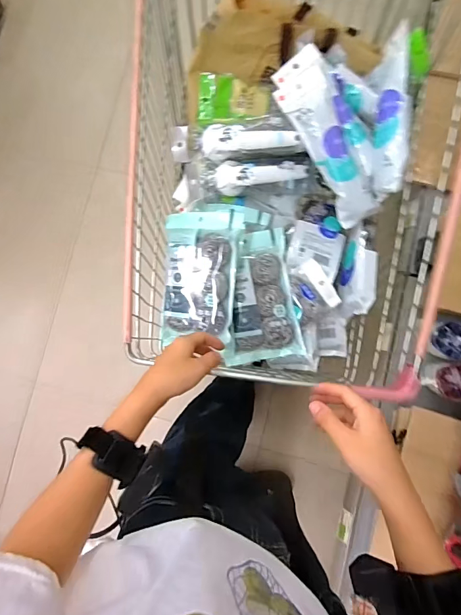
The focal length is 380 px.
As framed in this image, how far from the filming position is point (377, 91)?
70.7 centimetres

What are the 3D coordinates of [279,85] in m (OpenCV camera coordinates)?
(0.091, -0.424, 0.698)

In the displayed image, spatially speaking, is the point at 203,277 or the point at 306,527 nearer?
the point at 203,277

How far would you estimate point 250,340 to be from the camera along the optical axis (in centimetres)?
71.4

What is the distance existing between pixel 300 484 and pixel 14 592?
42.65 inches

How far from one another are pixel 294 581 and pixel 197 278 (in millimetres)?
459

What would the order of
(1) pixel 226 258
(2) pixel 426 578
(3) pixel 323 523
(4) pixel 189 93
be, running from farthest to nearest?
(3) pixel 323 523, (4) pixel 189 93, (1) pixel 226 258, (2) pixel 426 578

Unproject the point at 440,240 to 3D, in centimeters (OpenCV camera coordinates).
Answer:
(27.4, -9.1, 51.5)

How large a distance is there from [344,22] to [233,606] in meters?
0.90

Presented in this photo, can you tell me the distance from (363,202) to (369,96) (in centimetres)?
20.5

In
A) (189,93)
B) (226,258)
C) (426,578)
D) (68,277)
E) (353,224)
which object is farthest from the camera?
(68,277)

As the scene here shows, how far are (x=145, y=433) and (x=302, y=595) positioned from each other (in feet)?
2.64

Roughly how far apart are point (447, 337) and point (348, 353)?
1.271ft

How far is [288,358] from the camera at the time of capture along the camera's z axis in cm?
75.7

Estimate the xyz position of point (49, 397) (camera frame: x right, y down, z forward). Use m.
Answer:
(-0.649, 0.319, 1.323)

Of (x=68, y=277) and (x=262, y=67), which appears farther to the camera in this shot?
(x=68, y=277)

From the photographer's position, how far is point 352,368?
2.546 feet

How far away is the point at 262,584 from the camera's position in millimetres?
327

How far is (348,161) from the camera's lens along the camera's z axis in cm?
69.3

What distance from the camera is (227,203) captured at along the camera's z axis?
0.79 metres

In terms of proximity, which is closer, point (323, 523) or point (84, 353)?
point (323, 523)

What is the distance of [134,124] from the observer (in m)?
0.51

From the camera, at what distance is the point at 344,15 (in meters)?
0.70
